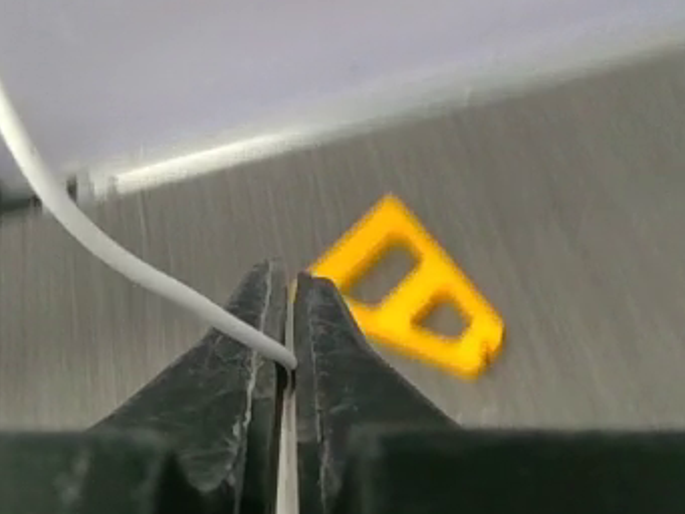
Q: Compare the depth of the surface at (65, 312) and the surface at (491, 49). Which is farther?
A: the surface at (491, 49)
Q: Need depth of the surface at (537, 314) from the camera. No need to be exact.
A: 55 centimetres
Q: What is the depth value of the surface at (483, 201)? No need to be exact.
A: 61 centimetres
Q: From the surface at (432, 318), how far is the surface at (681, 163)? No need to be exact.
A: 21 centimetres
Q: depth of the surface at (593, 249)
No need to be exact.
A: 57 centimetres
